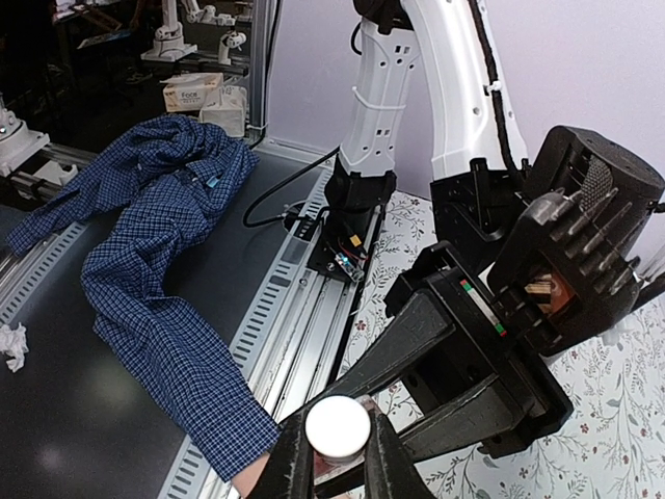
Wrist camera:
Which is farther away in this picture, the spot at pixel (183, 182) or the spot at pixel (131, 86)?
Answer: The spot at pixel (131, 86)
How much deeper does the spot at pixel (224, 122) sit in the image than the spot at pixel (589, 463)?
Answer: 34.9 centimeters
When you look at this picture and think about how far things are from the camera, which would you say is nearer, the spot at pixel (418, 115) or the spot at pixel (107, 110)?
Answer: The spot at pixel (418, 115)
